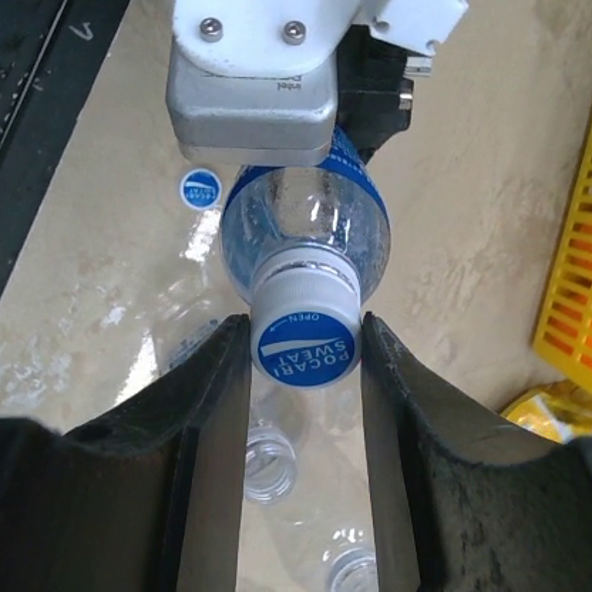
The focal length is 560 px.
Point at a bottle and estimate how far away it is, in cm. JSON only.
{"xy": [305, 229], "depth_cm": 16.7}
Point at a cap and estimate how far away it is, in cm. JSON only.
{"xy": [305, 293], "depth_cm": 14.0}
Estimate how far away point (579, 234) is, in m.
0.478
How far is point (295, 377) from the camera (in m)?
0.145
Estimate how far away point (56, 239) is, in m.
0.376
